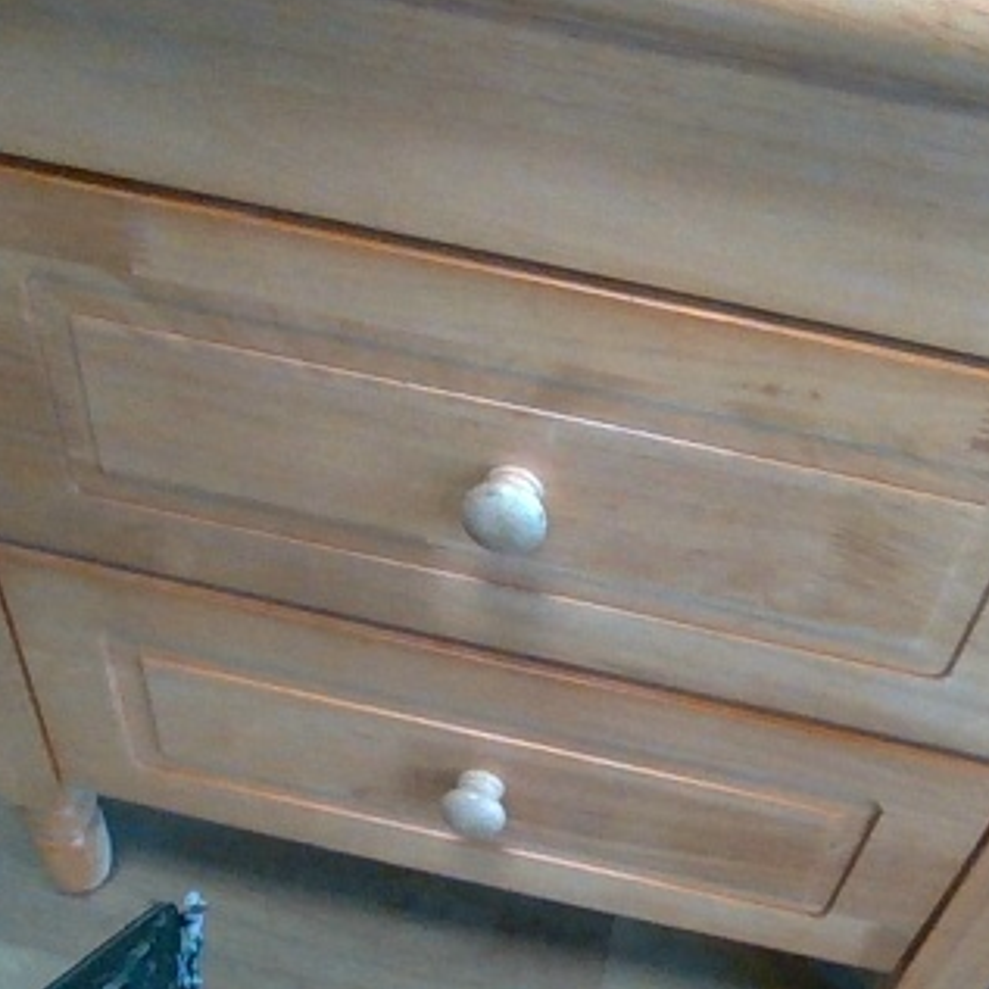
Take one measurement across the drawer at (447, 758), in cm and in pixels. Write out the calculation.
Physical size ≈ 36.9 cm
Endpoints: (29, 665), (951, 872)
Size in the image = √((951 - 29)² + (872 - 665)²) = 945 px
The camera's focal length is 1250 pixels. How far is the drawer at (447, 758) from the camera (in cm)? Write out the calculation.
Depth = focal length × physical size / size in the image = 1250 × 36.9 / 945 = 48.8 cm
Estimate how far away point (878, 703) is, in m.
0.411
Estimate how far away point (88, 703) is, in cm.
50.1
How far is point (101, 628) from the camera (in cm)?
46.4
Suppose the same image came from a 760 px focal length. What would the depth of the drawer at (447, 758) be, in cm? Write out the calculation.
Depth = focal length × physical size / size in the image = 760 × 36.9 / 945 = 29.7 cm
